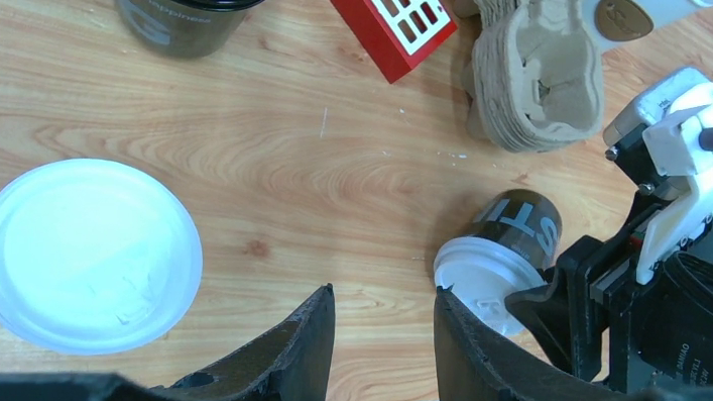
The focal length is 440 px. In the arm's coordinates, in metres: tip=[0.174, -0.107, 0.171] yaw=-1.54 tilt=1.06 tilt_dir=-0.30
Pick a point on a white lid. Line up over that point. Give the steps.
White lid: pixel (87, 257)
Where the gripper would land: (260, 289)
Error right in the picture ≈ -0.095 m
Error up in the picture ≈ 0.016 m
Picture right, in the arm's axes = (cos(yaw), sin(yaw)) = (cos(-1.54), sin(-1.54)) = (0.031, -1.000)
Picture up, in the arm's axes = (-sin(yaw), cos(yaw)) = (1.000, 0.031)
Move = error right × picture right + error up × picture up = -0.095 × (0.031, -1.000) + 0.016 × (1.000, 0.031) = (0.013, 0.095) m
Target = tip + move = (0.174, -0.107) + (0.013, 0.095) = (0.187, -0.012) m
Length of the move = √(0.013² + 0.095²) = 0.096 m
Already lined up (within 0.02 m)? 0.096 ≥ 0.02, so no
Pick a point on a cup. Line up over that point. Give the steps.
Cup: pixel (488, 263)
Where the gripper would land: (260, 289)
Error right in the picture ≈ 0.140 m
Error up in the picture ≈ 0.020 m
Picture right, in the arm's axes = (cos(yaw), sin(yaw)) = (cos(-1.54), sin(-1.54)) = (0.031, -1.000)
Picture up, in the arm's axes = (-sin(yaw), cos(yaw)) = (1.000, 0.031)
Move = error right × picture right + error up × picture up = 0.140 × (0.031, -1.000) + 0.020 × (1.000, 0.031) = (0.024, -0.139) m
Target = tip + move = (0.174, -0.107) + (0.024, -0.139) = (0.198, -0.246) m
Length of the move = √(0.024² + (-0.139)²) = 0.141 m
Already lined up (within 0.02 m)? 0.141 ≥ 0.02, so no
